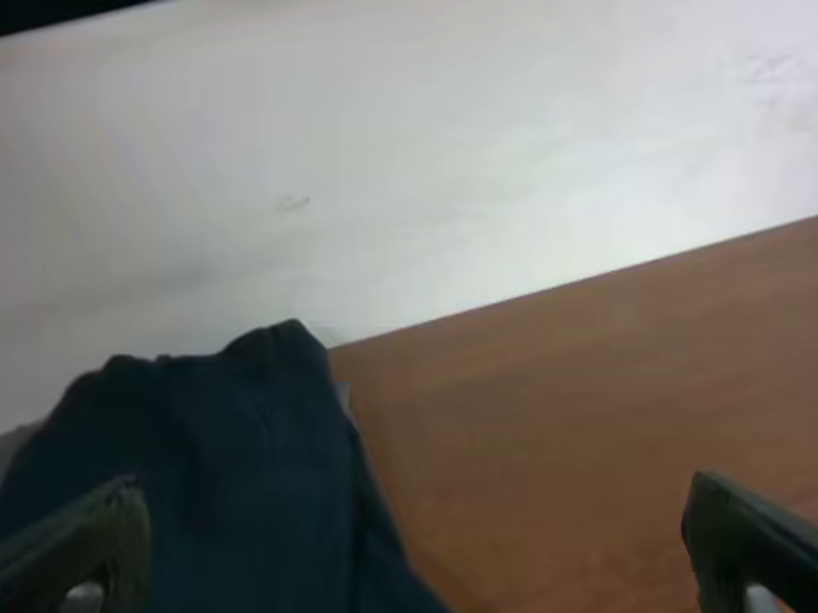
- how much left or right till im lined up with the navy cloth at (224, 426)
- The off-center distance of the navy cloth at (224, 426) from the gripper centerline is 14.7 centimeters to the left.
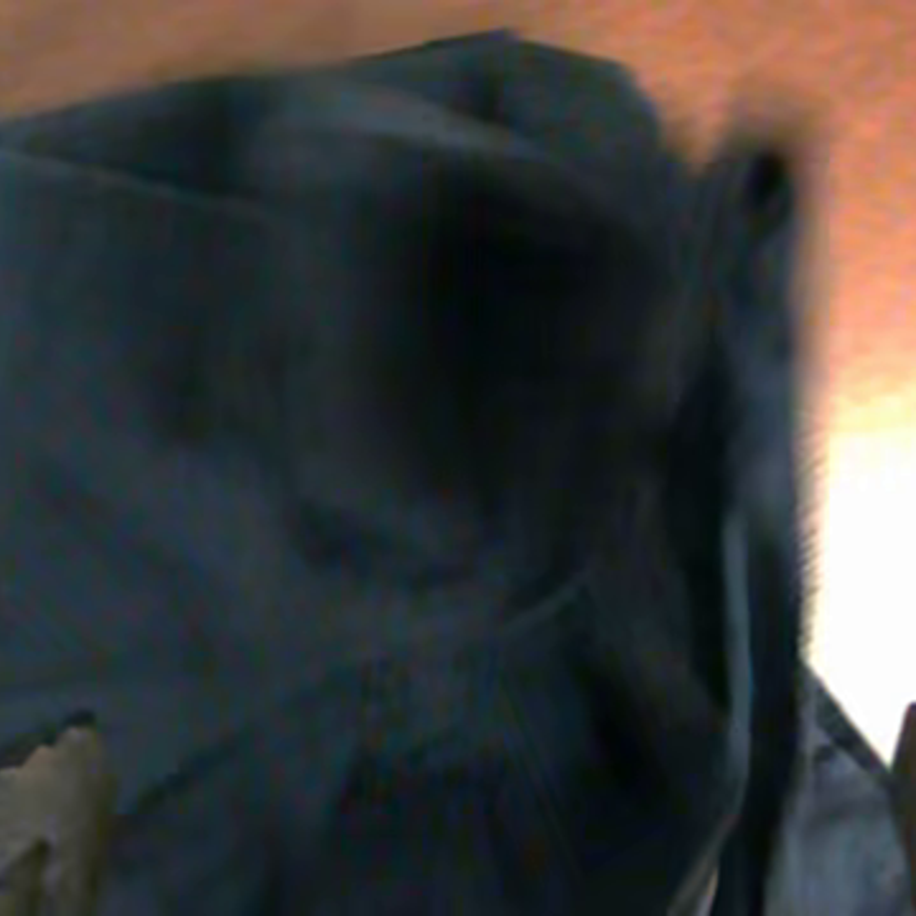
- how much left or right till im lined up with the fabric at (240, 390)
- The off-center distance of the fabric at (240, 390) from the gripper centerline is 7.2 centimeters to the left.
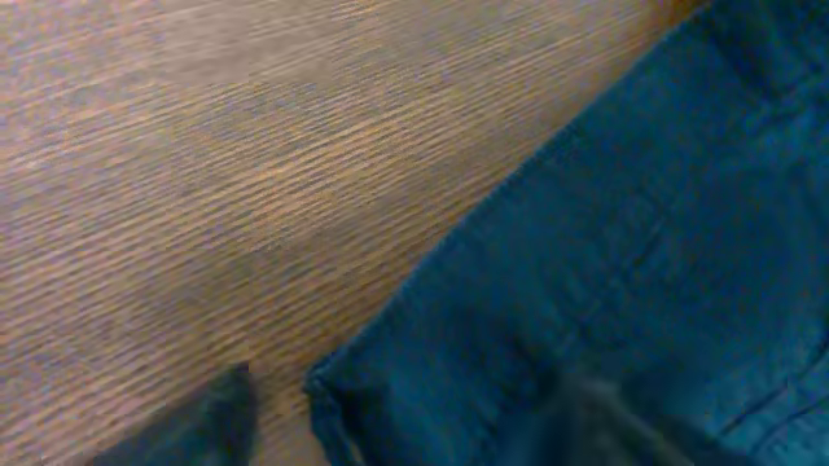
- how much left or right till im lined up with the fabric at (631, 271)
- The off-center distance of the fabric at (631, 271) from the gripper centerline is 6.6 centimeters to the right.
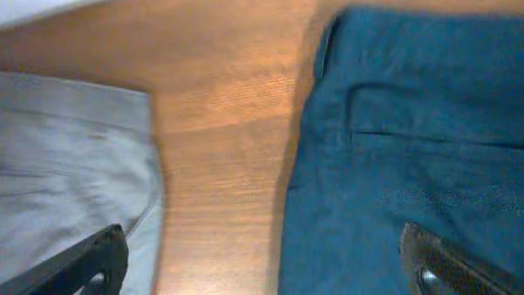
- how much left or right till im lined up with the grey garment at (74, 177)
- The off-center distance of the grey garment at (74, 177) from the gripper centerline is 18.2 centimeters to the left.
